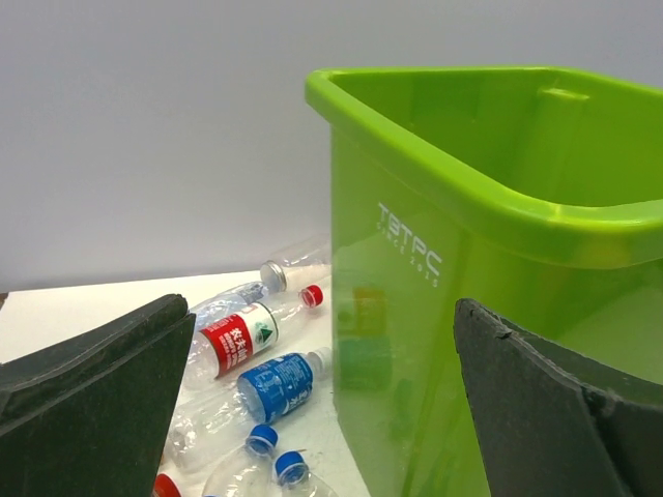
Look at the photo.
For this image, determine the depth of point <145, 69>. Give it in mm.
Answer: Roughly 582 millimetres from the viewpoint.
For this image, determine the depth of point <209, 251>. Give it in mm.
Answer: Roughly 745 millimetres from the viewpoint.
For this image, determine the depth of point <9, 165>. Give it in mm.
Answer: Roughly 605 millimetres from the viewpoint.
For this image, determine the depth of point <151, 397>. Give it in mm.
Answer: Roughly 117 millimetres from the viewpoint.
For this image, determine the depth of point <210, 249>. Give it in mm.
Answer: Roughly 744 millimetres from the viewpoint.
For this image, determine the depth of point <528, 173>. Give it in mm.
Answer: Roughly 453 millimetres from the viewpoint.
